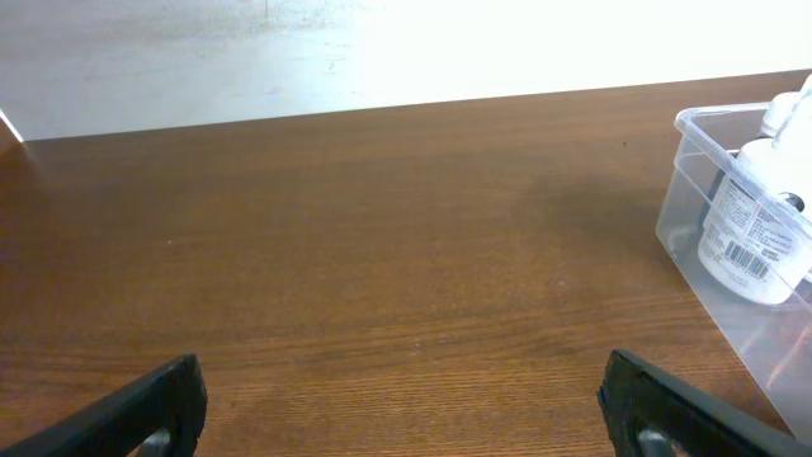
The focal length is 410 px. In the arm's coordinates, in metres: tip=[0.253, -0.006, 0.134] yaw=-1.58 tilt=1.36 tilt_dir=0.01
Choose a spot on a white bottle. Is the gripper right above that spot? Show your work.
White bottle: pixel (749, 235)
Where the gripper would land: below the picture
Offset right in the picture ~ 0.194 m
Offset up in the picture ~ 0.131 m
Picture right, in the arm's axes = (cos(yaw), sin(yaw)) = (cos(-1.58), sin(-1.58)) = (-0.009, -1.000)
Picture up, in the arm's axes = (-sin(yaw), cos(yaw)) = (1.000, -0.009)
Move = offset right * picture right + offset up * picture up = 0.194 * (-0.009, -1.000) + 0.131 * (1.000, -0.009) = (0.129, -0.195) m
New position = tip + move = (0.253, -0.006) + (0.129, -0.195) = (0.382, -0.201) m
Distance to move = sqrt(0.129**2 + (-0.195)**2) = 0.234 m
Lined up (within 0.02 m)? 0.234 >= 0.02, so no
